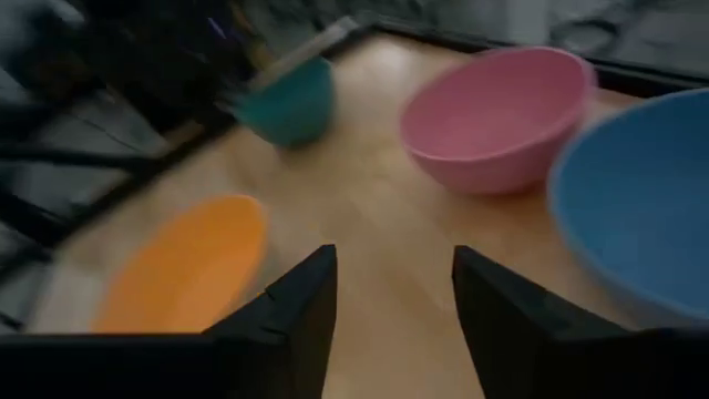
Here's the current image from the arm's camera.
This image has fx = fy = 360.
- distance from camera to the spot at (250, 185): 50.6 cm.
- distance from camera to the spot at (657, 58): 140.1 cm.
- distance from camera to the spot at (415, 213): 33.6 cm.
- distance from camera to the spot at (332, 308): 9.6 cm.
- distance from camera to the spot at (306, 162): 48.4 cm.
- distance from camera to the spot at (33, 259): 66.3 cm.
